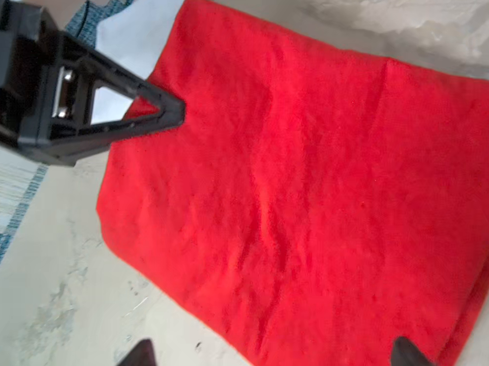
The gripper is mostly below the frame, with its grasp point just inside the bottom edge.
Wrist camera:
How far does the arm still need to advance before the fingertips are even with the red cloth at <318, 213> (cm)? 12.2cm
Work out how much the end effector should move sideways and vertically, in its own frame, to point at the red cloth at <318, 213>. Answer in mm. Right: 33mm, then down: 35mm
